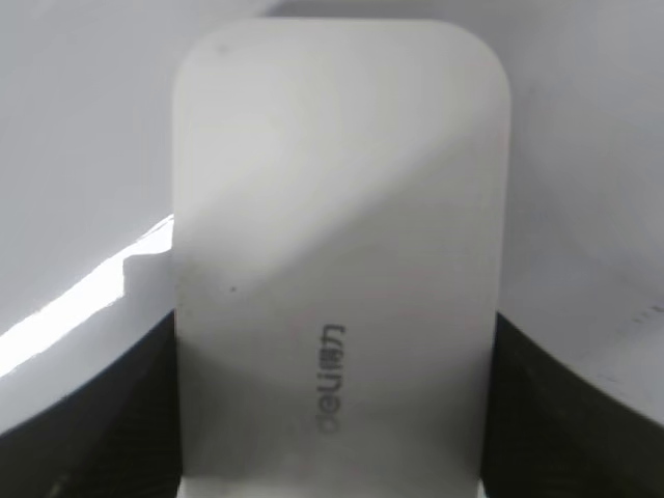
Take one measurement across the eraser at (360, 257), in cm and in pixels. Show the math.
True size ≈ 6.0 cm
Edges: (173, 257), (500, 257)
Size in the image = 500 - 173 = 327 px
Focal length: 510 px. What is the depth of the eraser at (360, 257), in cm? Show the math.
Depth = focal length * true size / size in the image = 510 * 6.0 / 327 = 9.4 cm
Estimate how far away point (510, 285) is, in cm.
14.1
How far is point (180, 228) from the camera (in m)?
0.093
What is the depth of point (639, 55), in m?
0.129
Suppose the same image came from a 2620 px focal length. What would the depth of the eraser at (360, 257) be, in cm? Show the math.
Depth = focal length * true size / size in the image = 2620 * 6.0 / 327 = 48.1 cm
